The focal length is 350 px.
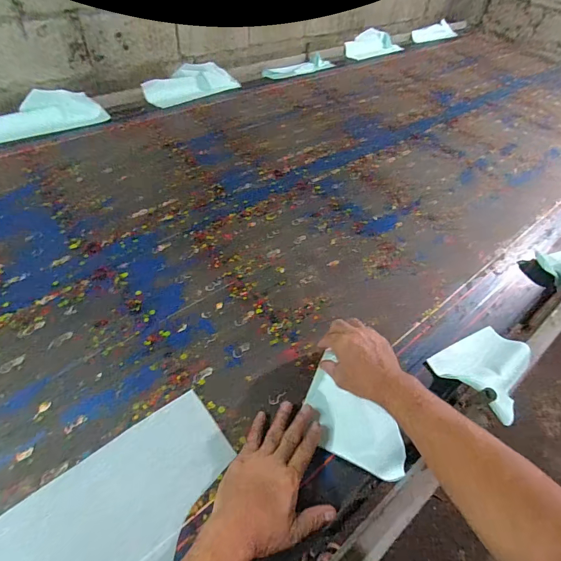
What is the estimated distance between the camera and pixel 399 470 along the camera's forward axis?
52.3cm

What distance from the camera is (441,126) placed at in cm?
119.4

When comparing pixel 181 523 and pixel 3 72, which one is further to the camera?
pixel 3 72

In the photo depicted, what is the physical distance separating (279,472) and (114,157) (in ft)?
2.842

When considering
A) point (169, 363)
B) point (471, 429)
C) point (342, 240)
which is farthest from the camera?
point (342, 240)

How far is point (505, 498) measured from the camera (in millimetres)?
347

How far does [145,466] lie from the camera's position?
18.87 inches

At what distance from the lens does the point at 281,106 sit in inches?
47.33

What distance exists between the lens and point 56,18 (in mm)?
1226

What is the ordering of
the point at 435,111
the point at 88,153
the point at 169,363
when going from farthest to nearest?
the point at 435,111, the point at 88,153, the point at 169,363

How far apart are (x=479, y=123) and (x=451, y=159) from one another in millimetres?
301

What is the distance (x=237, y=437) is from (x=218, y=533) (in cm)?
13.7

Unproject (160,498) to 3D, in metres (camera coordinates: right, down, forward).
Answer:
(-0.159, 0.289, 0.458)

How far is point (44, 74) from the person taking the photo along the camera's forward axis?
128.4cm

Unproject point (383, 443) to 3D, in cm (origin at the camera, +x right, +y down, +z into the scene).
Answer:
(15.8, 24.9, 52.9)

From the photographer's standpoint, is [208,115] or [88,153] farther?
[208,115]

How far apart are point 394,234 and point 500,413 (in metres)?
0.424

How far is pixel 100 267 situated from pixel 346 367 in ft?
1.695

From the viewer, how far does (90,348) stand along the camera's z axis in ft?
1.906

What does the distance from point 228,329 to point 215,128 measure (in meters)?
0.729

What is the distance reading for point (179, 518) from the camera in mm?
445

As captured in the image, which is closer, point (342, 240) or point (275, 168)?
point (342, 240)

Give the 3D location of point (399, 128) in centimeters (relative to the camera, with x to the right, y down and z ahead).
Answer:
(40.3, -51.5, 116.9)
